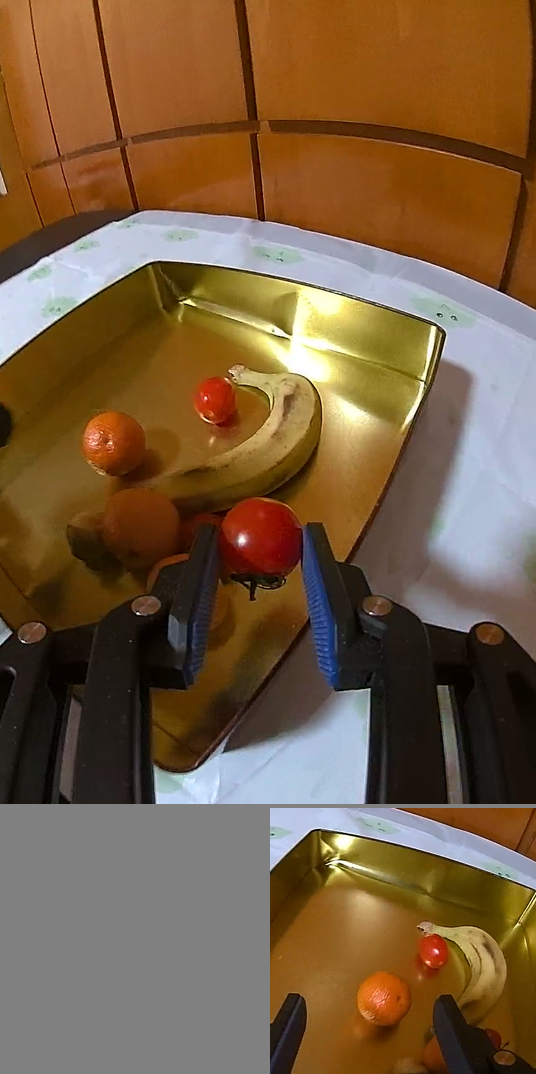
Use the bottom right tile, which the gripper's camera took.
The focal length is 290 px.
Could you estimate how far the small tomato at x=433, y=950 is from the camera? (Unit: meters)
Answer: Roughly 0.244 m from the viewpoint.
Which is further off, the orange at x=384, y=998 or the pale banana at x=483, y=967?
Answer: Looks like the pale banana.
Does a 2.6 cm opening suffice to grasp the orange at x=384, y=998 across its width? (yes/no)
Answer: No.
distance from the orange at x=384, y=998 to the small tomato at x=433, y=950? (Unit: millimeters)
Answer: ~73 mm
